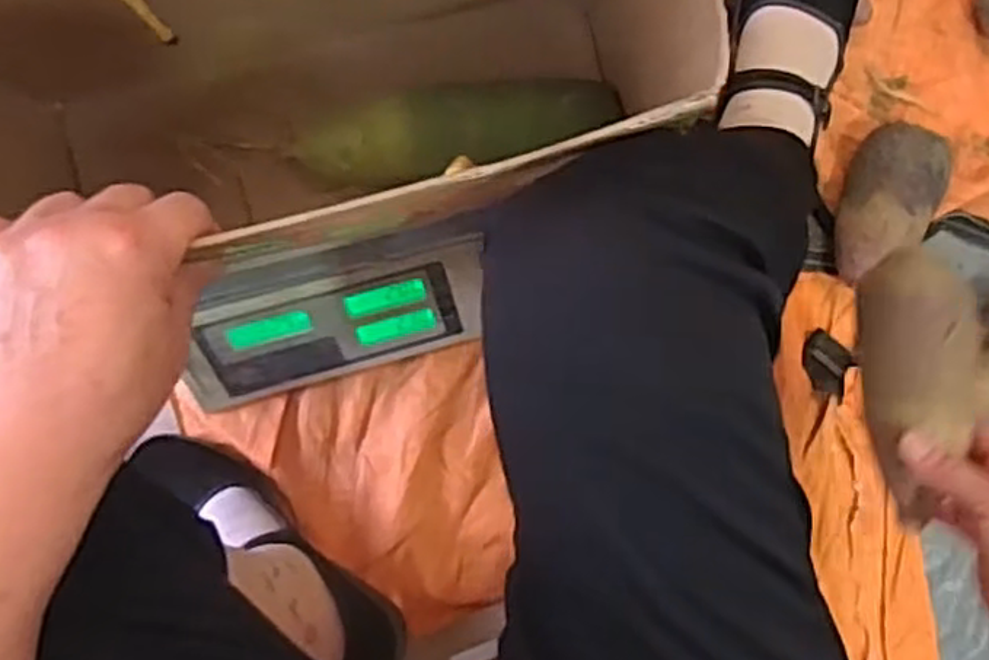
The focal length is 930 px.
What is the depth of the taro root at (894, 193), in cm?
71.2
